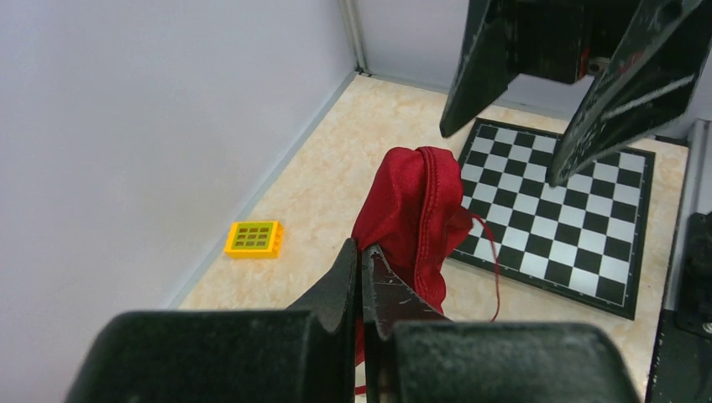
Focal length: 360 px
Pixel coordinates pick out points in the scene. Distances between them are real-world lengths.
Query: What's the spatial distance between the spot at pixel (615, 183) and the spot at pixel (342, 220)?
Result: 48.3 centimetres
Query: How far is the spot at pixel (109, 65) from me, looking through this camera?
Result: 47.3 centimetres
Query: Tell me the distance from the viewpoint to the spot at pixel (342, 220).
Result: 70.1 centimetres
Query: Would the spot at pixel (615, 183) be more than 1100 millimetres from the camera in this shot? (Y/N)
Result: N
